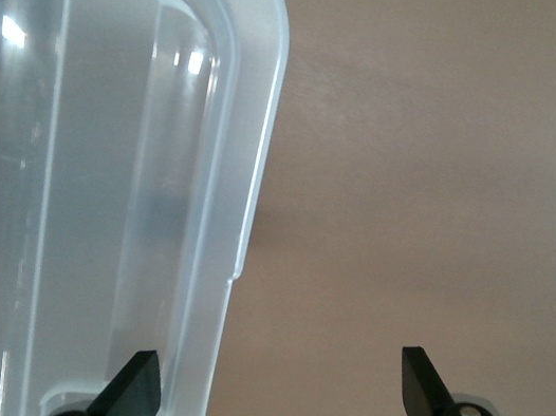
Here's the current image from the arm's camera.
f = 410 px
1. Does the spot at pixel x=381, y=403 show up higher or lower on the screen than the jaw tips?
lower
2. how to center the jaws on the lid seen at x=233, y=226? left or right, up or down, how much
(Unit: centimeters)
2.2 centimetres left; 4.9 centimetres up
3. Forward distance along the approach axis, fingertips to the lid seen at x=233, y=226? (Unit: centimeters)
about 2.1 centimetres
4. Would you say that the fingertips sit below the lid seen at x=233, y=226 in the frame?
yes
